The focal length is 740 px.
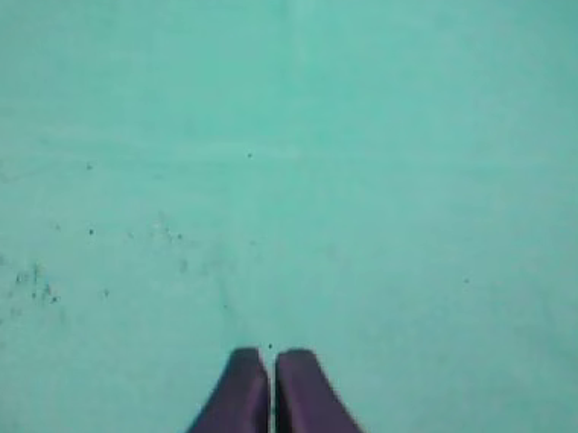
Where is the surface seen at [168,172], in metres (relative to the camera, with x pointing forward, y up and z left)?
(0.392, 0.023, 0.064)

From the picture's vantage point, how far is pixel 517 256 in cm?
33.4

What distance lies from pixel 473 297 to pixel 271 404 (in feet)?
0.77

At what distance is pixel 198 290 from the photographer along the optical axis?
0.33 m

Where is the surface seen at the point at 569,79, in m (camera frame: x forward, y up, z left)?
(0.445, 0.081, -0.166)

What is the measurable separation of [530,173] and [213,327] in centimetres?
18.0

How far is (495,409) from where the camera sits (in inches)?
10.85

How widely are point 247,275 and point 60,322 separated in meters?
0.08

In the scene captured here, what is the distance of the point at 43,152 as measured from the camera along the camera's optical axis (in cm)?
41.1

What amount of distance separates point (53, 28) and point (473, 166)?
321 millimetres

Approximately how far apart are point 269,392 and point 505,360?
0.692ft

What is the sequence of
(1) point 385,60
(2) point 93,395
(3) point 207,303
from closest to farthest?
1. (2) point 93,395
2. (3) point 207,303
3. (1) point 385,60

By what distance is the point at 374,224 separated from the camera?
0.35 m

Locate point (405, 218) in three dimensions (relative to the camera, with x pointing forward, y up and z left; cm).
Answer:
(35.7, -0.1, -5.5)

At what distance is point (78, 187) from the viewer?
386mm

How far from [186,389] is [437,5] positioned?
1.164ft

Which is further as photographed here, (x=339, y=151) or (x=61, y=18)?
(x=61, y=18)

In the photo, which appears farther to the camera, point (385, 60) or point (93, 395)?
point (385, 60)

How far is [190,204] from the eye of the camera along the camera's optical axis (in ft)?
1.22

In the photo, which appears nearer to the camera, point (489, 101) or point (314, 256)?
point (314, 256)

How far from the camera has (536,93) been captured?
17.13 inches

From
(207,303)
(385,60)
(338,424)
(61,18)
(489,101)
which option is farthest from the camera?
(61,18)

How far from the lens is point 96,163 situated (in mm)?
402
